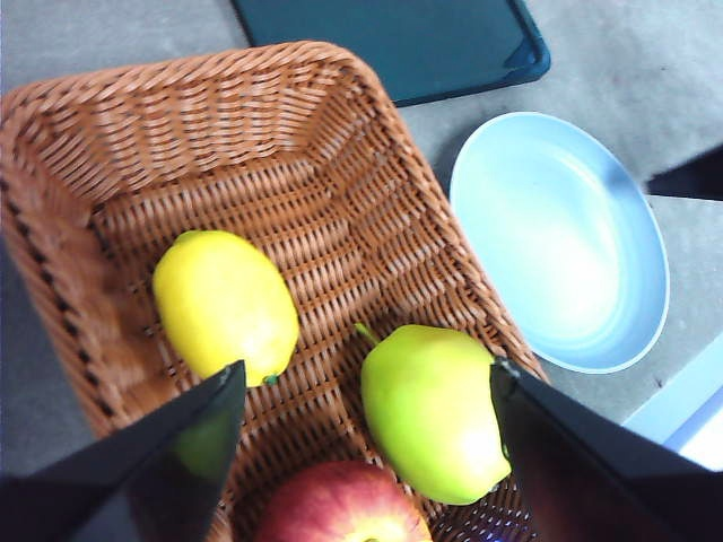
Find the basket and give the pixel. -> (340, 148)
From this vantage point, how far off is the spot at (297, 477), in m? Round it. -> 0.24 m
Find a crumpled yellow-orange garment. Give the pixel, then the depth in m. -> no crumpled yellow-orange garment visible
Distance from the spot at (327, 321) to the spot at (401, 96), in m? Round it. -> 0.18 m
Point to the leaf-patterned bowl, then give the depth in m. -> no leaf-patterned bowl visible
